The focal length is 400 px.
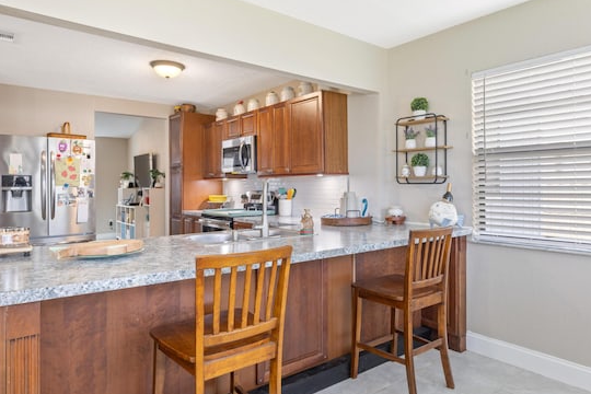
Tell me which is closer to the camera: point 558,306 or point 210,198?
point 558,306

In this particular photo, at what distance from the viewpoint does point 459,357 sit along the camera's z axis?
284cm

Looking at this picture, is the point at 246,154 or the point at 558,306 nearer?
the point at 558,306

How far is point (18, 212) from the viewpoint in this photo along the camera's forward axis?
4318 millimetres

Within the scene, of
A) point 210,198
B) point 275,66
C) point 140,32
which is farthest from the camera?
point 210,198

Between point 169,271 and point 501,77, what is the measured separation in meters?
2.55

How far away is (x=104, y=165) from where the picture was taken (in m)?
9.10

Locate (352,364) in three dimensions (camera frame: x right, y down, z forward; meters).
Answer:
(0.37, 1.06, 2.51)

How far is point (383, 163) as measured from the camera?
3.53 metres

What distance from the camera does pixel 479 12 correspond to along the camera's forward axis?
277cm

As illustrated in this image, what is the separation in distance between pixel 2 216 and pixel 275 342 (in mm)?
3925

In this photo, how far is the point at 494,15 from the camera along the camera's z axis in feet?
9.09

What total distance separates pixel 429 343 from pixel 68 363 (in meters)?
1.88

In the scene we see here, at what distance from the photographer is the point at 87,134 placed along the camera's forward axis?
17.0 ft

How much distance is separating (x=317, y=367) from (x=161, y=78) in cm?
343

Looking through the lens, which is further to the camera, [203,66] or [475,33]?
[203,66]

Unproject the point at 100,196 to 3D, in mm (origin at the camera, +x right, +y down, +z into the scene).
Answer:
(-4393, -17, 9138)

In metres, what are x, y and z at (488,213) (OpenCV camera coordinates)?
(1.42, 0.12, 2.85)

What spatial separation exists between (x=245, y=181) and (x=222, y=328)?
13.2ft

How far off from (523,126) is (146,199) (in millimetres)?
5164

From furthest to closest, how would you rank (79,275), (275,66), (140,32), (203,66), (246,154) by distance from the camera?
(246,154)
(203,66)
(275,66)
(140,32)
(79,275)

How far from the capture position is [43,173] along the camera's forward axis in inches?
174

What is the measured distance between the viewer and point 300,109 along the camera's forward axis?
393 centimetres
